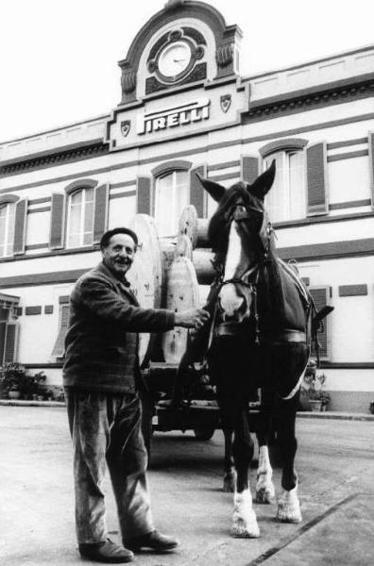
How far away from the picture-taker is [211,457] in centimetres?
762

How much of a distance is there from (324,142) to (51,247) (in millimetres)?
10249

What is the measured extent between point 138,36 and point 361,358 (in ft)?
45.3

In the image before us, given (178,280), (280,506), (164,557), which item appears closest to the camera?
(164,557)

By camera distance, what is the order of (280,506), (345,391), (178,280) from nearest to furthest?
(280,506)
(178,280)
(345,391)

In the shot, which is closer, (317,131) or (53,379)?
(317,131)

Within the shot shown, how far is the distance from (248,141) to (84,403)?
1585cm

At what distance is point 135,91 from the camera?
20984 millimetres

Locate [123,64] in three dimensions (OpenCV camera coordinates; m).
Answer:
(-2.31, -7.91, 21.30)

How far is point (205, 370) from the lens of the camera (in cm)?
581

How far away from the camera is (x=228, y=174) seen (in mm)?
18391

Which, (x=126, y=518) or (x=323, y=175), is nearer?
(x=126, y=518)

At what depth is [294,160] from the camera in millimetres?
17609

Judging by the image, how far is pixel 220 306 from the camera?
382 cm

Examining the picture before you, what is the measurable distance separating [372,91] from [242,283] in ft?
47.8

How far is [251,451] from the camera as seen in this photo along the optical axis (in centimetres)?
413

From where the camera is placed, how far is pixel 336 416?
1444 cm

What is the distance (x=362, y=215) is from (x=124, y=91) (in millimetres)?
10156

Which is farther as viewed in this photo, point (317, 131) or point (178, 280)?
point (317, 131)

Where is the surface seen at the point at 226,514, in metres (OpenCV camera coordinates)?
(0.30, 1.76, 4.47)

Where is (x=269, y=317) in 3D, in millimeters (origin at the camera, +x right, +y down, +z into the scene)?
(606, 253, 4316)

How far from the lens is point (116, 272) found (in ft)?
12.3

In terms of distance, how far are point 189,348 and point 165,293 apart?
0.94 m
